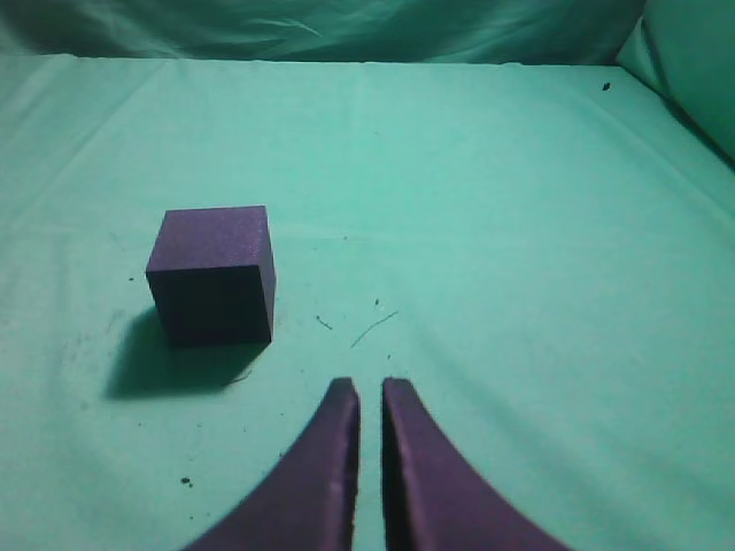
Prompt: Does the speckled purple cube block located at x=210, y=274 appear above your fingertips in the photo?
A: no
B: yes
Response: B

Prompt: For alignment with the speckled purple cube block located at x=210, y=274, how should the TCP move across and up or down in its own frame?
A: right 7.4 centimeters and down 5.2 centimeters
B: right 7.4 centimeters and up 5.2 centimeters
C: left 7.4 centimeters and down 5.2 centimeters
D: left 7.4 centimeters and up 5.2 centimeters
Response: C

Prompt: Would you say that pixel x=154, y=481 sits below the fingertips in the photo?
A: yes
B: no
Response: A

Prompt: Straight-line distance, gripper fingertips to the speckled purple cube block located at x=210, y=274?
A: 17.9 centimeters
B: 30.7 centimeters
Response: A

